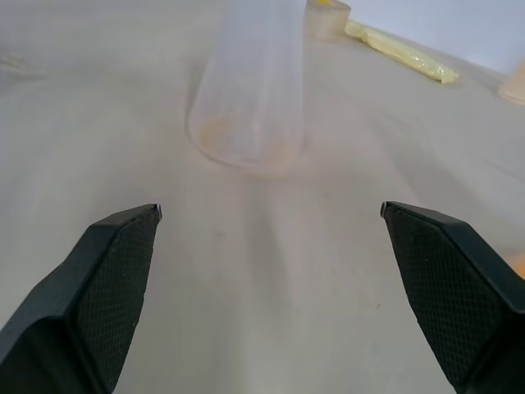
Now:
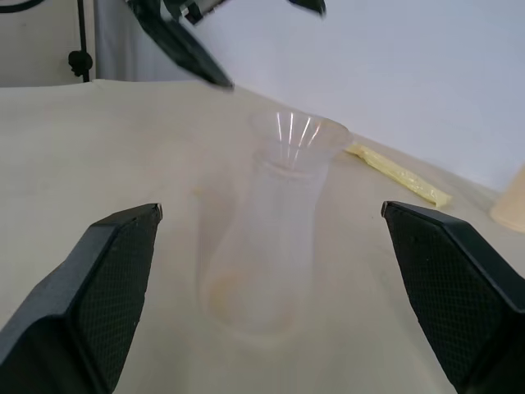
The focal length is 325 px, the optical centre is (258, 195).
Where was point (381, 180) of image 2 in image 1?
[384, 60]
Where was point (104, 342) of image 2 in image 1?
on the gripper
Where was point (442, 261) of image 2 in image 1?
on the gripper
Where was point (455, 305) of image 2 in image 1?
on the gripper
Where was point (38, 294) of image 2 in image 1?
on the gripper
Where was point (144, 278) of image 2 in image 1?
on the gripper
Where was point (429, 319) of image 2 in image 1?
on the gripper
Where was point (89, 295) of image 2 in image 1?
on the gripper
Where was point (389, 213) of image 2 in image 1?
on the gripper
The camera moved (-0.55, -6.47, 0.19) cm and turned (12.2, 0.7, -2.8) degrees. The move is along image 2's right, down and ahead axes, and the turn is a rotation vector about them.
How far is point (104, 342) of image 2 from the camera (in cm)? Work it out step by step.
Match in image 1: it moves with the camera, so can't triangulate
Depth by eye ~ 6.3 cm
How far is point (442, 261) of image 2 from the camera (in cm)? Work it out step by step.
Match in image 1: it moves with the camera, so can't triangulate
Depth by eye ~ 7.1 cm
